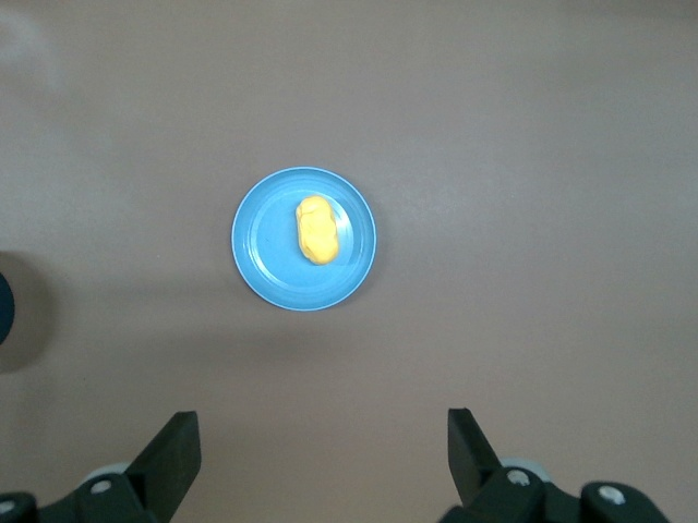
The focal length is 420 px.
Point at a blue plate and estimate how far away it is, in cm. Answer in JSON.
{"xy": [273, 264], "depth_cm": 59.3}
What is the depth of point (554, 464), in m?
0.635
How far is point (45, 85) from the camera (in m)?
0.577
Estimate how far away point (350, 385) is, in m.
0.619
